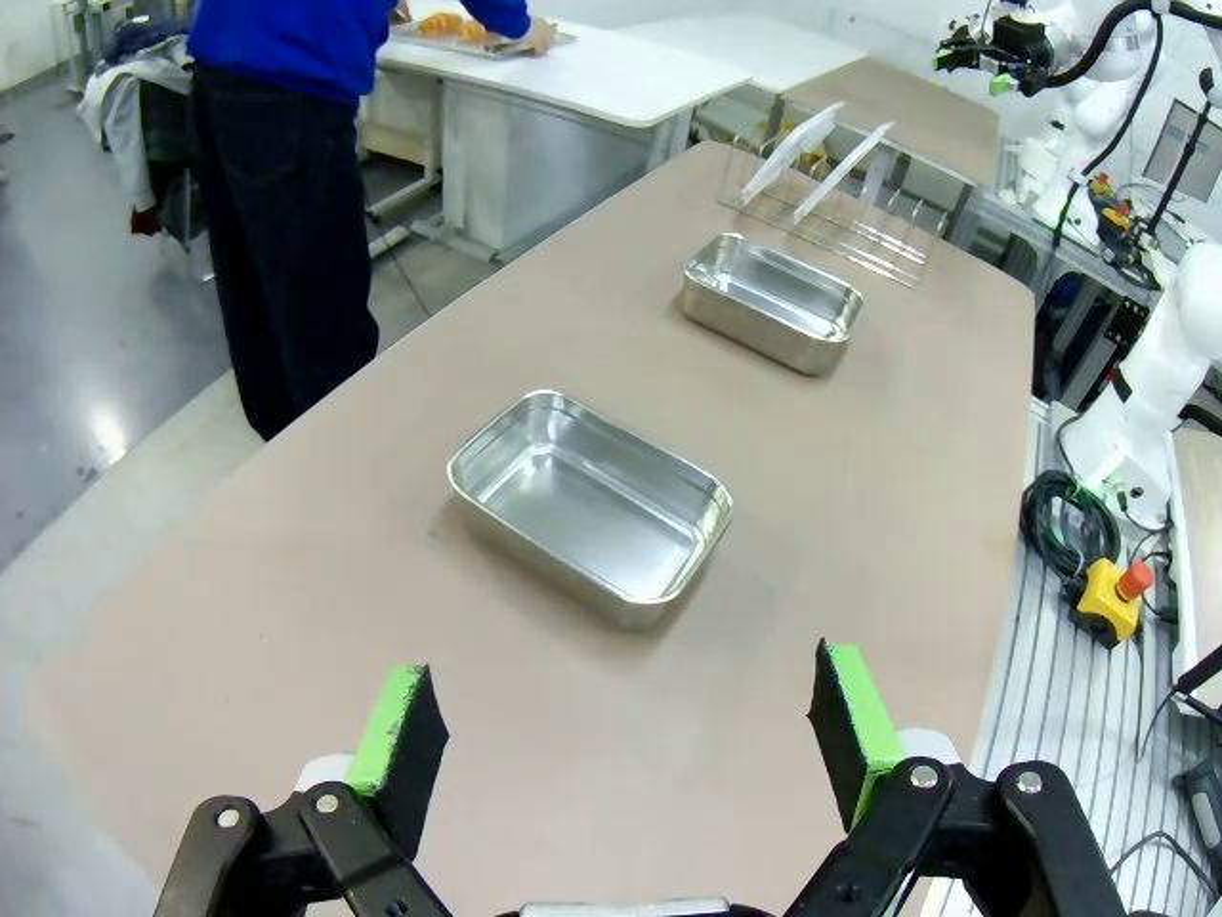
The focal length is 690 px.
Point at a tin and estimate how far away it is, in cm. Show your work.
Location: (589, 501)
Opposite edges: (482, 428), (699, 574)
Size in pixels = √((699 − 482)² + (574 − 428)²) = 262 px
Real size ≈ 19.0 cm
Distance from the camera = focal length × real size ÷ size in pixels = 690 × 19.0 ÷ 262 = 50.0 cm
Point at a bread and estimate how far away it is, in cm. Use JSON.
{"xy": [453, 25], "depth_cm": 140.2}
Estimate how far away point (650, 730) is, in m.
0.420
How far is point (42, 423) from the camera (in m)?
1.545
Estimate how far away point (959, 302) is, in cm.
85.0
